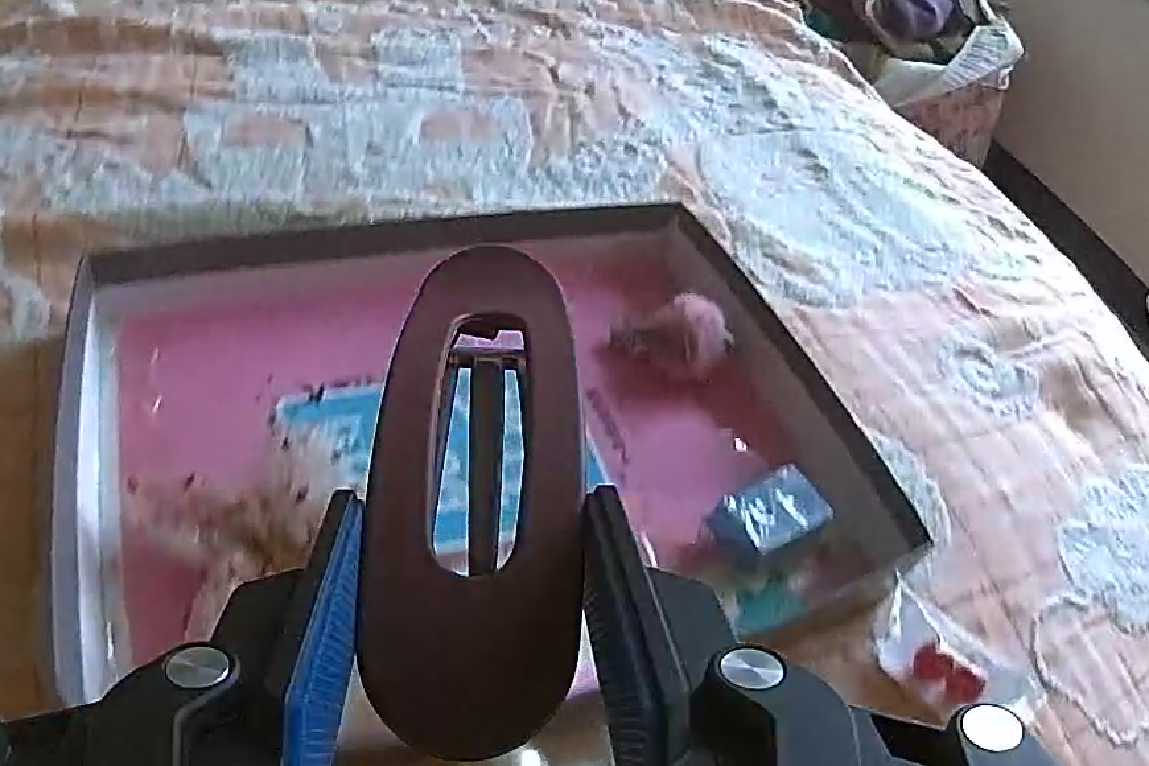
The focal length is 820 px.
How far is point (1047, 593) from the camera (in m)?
0.295
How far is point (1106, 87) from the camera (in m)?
1.288
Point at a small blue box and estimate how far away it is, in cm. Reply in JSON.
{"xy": [767, 518], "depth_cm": 28.3}
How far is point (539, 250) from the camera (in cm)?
40.2
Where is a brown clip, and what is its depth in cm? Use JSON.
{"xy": [466, 662], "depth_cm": 10.4}
